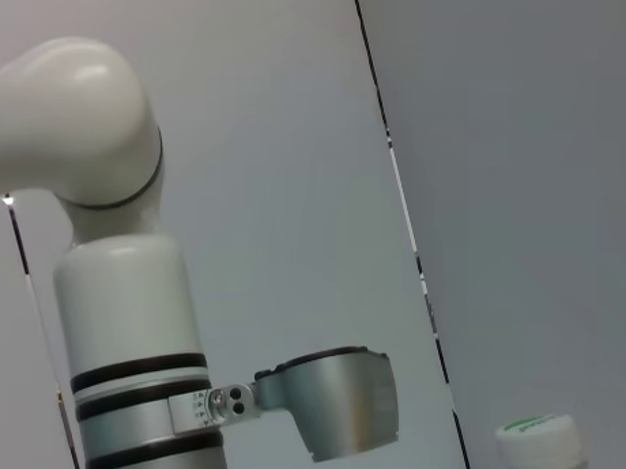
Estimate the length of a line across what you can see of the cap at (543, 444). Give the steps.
True size ≈ 3.0 cm
Endpoints: (502, 455), (579, 436)
Apparent size = √((579 - 502)² + (455 - 436)²) = 79 px
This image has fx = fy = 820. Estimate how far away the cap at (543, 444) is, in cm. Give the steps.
Distance = focal length · true size / apparent size = 820 · 3.0 / 79 = 31.1 cm
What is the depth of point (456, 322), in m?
0.88
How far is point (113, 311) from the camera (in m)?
0.36
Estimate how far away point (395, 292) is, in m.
0.91
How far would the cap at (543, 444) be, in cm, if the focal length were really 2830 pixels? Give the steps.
Distance = focal length · true size / apparent size = 2830 · 3.0 / 79 = 107.5 cm
